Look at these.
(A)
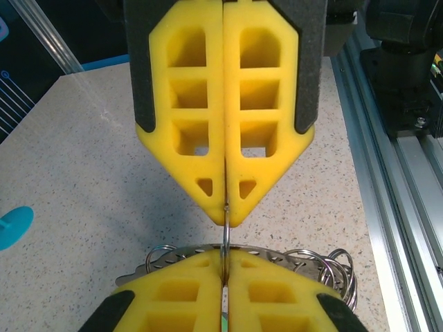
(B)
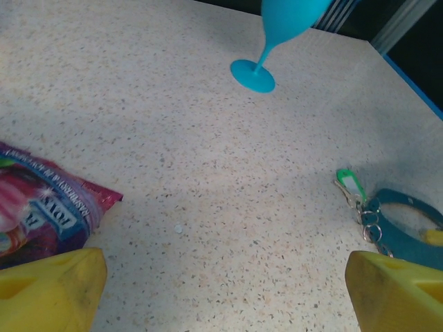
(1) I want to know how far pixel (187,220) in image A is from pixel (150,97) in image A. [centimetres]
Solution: It's about 28 centimetres.
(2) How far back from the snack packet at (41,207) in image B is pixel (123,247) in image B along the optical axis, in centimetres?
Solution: Something like 3 centimetres.
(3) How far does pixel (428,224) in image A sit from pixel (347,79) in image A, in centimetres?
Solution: I'd say 26 centimetres.
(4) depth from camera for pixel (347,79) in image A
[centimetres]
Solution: It's about 43 centimetres away.
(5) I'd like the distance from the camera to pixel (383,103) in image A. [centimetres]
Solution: The depth is 36 centimetres.
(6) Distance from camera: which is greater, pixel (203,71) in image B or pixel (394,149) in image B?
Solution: The farther one is pixel (394,149) in image B.
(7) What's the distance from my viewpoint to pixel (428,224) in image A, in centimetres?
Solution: 26 centimetres from the camera.
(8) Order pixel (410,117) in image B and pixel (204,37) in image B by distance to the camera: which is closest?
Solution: I'd say pixel (204,37) in image B.
